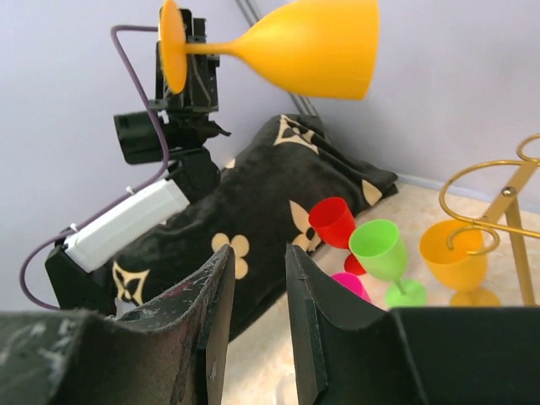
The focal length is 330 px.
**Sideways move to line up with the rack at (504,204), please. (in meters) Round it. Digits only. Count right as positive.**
0.19

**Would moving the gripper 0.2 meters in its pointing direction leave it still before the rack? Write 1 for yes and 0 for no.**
0

